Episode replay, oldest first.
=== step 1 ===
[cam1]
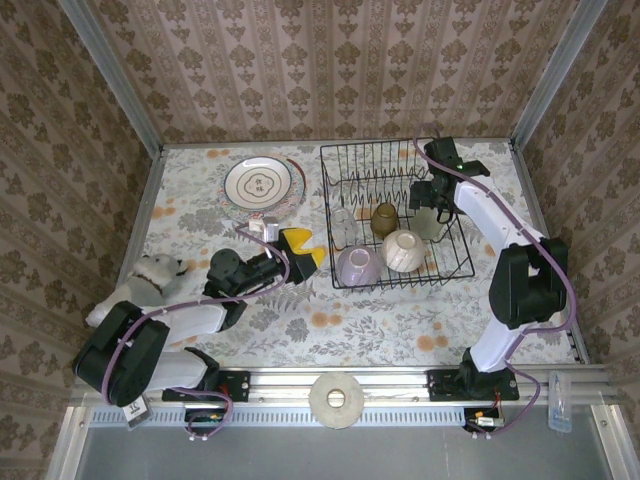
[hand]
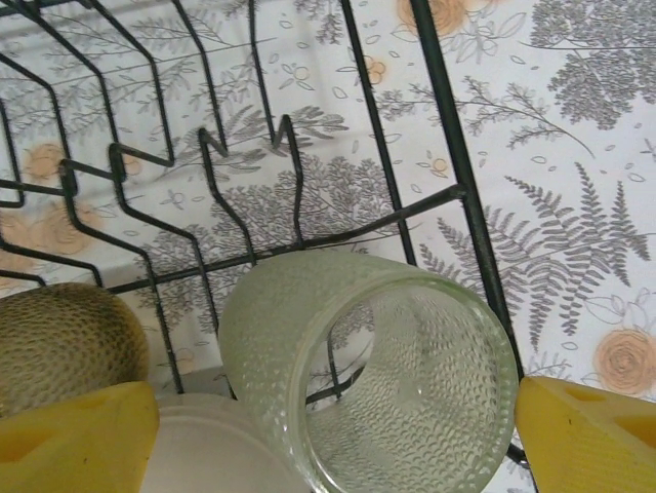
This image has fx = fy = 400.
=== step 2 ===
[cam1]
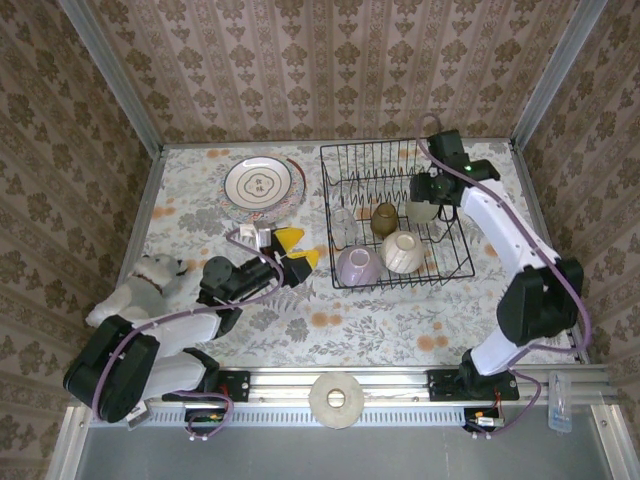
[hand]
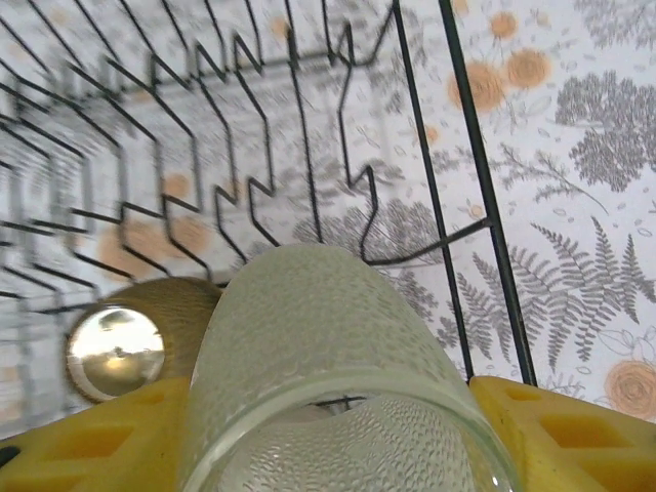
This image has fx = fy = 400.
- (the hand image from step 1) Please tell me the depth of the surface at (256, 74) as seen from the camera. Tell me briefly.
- Close to 22.5 cm.
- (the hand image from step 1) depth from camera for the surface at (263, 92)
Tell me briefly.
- Roughly 22.5 cm from the viewpoint.
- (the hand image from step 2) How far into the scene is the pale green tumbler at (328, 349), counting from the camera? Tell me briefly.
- The camera is 7.0 cm from the pale green tumbler at (328, 349).
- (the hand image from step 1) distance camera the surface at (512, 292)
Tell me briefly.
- It's 23.0 cm away.
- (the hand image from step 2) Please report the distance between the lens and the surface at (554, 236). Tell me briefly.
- Roughly 28.1 cm.
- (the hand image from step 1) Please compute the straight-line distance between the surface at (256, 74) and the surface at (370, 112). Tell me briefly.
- Best guess: 6.8 cm.
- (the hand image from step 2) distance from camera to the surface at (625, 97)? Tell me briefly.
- Close to 29.2 cm.
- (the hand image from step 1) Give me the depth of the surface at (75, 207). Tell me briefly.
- It's 22.0 cm away.
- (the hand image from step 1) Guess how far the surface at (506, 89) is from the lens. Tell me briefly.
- Estimated at 23.1 cm.
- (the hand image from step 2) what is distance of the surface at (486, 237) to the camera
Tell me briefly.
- Its depth is about 28.3 cm.
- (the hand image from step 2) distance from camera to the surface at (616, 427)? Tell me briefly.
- It's roughly 6.9 cm from the lens.
